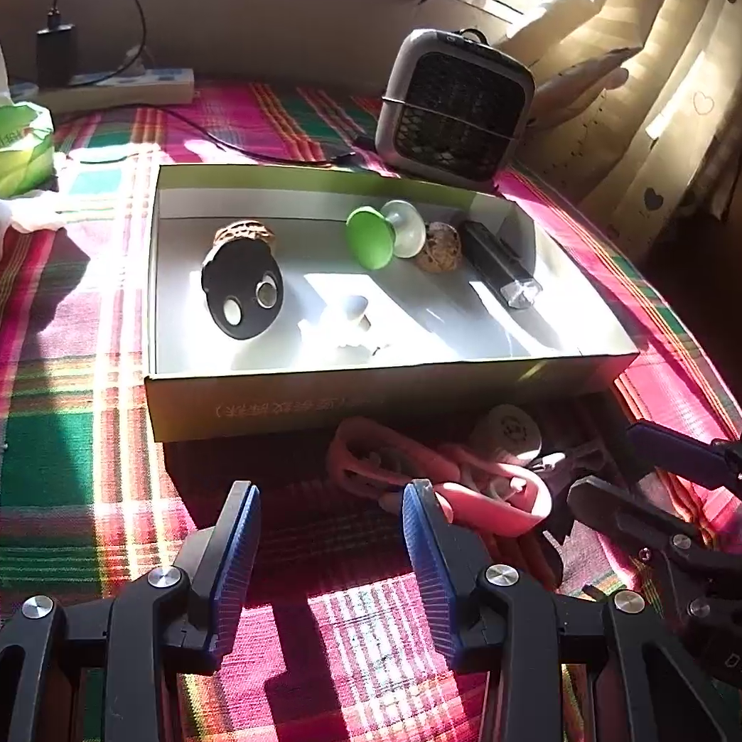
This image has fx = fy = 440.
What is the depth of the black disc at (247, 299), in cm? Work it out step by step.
Actual size ≈ 4.1 cm
Endpoints: (225, 240), (260, 333)
Size in the image = √((260 − 225)² + (333 − 240)²) = 99 px
Distance from the camera = focal length × actual size / size in the image = 440 × 4.1 / 99 = 18.2 cm
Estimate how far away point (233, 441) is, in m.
0.153
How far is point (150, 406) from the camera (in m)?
0.124
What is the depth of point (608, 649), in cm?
5.6
